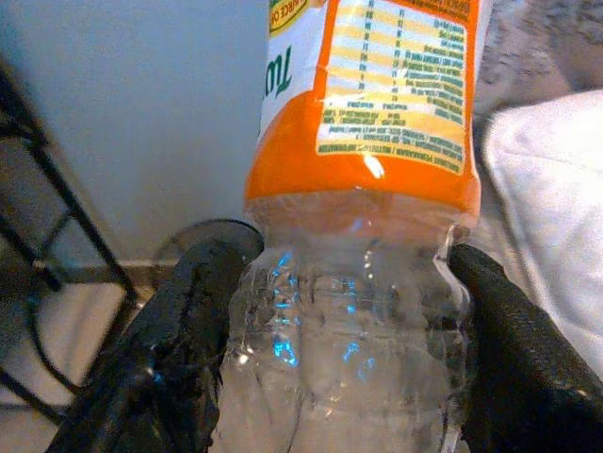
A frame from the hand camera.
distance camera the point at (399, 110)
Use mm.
72

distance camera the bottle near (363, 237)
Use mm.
71

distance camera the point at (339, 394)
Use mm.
73

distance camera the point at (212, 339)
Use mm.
72

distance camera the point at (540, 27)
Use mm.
394

